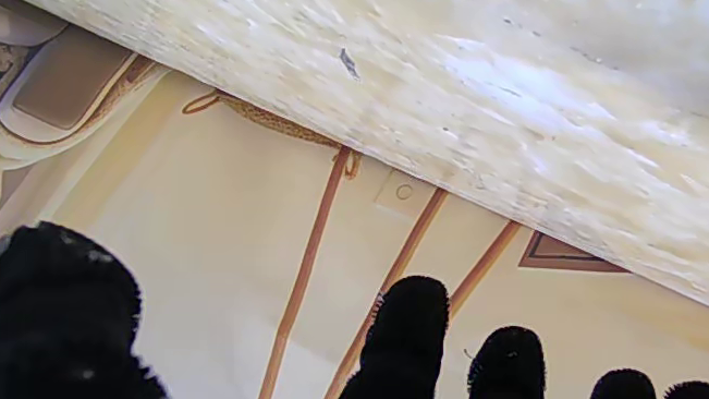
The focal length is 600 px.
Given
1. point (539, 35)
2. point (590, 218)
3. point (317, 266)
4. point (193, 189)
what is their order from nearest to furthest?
point (539, 35) → point (590, 218) → point (317, 266) → point (193, 189)

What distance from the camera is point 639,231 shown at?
0.314 m

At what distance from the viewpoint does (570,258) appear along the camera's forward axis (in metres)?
0.465

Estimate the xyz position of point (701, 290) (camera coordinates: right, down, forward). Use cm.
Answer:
(23.5, 6.0, 36.9)

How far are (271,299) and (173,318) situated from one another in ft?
0.299

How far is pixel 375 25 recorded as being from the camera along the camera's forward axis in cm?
23.4

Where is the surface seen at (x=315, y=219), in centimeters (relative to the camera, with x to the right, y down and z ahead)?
(-3.3, 2.0, 55.9)

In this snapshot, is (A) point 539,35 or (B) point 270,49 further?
(B) point 270,49

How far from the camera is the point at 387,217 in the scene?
1.760 ft

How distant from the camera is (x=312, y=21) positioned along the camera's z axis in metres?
0.268

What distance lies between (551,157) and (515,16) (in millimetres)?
119

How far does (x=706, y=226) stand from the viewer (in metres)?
0.250

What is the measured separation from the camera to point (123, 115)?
2.113 feet

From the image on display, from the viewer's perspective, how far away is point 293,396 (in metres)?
0.506

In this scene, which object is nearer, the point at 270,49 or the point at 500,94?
the point at 500,94

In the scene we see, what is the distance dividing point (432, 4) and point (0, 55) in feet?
2.100

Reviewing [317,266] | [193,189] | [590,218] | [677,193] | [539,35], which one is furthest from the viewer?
[193,189]

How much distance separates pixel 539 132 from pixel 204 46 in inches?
10.76

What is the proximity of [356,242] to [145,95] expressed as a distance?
0.896 ft

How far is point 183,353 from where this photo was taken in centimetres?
54.4

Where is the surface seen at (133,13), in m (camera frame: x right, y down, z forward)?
(-0.151, -0.128, 0.462)

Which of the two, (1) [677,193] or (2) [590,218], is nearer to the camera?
(1) [677,193]

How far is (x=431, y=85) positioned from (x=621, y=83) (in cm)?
10.6
